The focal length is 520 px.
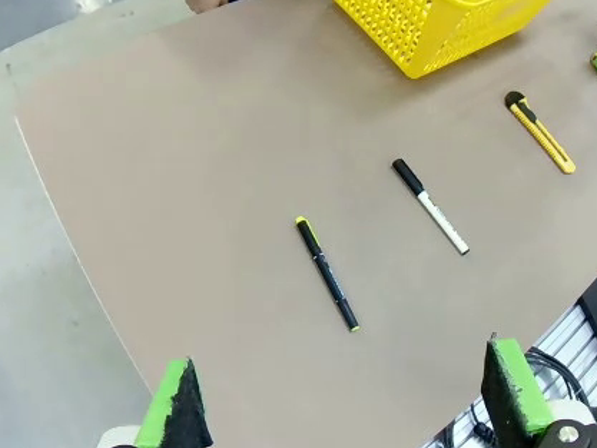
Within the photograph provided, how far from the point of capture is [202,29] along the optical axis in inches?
25.77

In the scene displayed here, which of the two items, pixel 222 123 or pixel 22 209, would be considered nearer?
pixel 222 123

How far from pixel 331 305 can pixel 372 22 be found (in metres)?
0.380

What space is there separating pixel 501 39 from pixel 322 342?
0.561 m

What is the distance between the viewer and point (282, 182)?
0.578 m

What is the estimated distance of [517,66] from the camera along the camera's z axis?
0.729m

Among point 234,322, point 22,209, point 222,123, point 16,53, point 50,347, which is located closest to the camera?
point 234,322

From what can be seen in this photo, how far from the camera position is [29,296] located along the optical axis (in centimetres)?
129.3

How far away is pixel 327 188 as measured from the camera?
584 millimetres

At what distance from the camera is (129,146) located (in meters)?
0.566

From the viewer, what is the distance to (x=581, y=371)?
70.0cm

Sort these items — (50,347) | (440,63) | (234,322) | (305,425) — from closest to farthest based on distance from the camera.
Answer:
(305,425), (234,322), (440,63), (50,347)

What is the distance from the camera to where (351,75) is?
660mm

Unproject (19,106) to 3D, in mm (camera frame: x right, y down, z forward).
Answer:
(-346, -142, 566)

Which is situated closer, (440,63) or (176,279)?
(176,279)

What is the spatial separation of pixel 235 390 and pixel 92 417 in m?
0.928

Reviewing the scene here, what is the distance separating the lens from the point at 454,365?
0.520m

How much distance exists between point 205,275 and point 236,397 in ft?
0.415

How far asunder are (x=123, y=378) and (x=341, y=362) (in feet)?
3.078

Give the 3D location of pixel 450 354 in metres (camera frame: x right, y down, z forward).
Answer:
(0.161, 0.140, 0.525)

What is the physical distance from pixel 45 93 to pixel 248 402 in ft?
1.437

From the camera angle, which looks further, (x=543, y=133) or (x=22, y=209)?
(x=22, y=209)

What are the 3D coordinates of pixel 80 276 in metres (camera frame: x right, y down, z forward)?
(-0.599, 0.149, 1.342)
